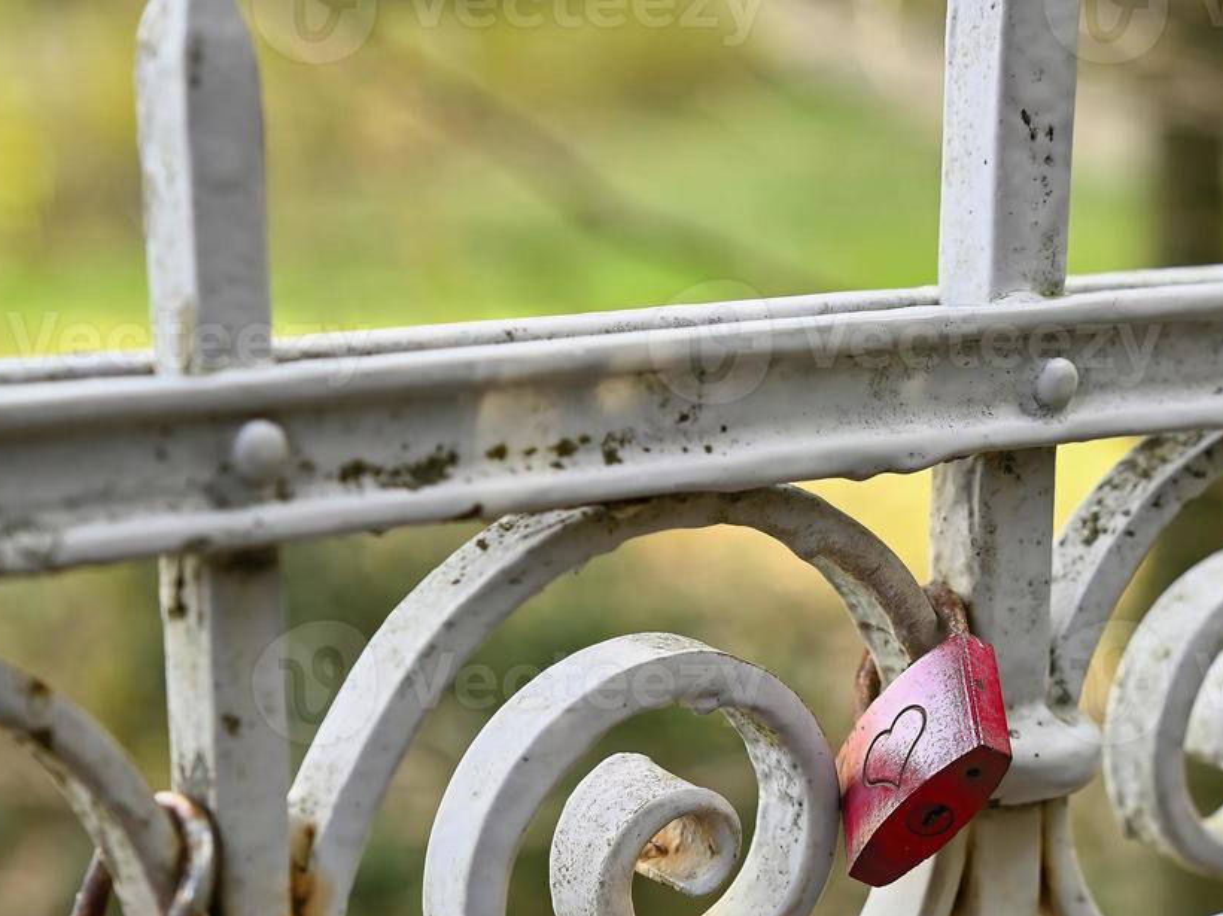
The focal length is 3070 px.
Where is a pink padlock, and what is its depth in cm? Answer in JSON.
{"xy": [924, 754], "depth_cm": 51.3}
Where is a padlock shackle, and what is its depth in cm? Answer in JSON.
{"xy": [188, 879], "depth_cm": 47.7}
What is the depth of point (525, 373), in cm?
47.5
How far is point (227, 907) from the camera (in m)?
0.483
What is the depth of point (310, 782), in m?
0.490
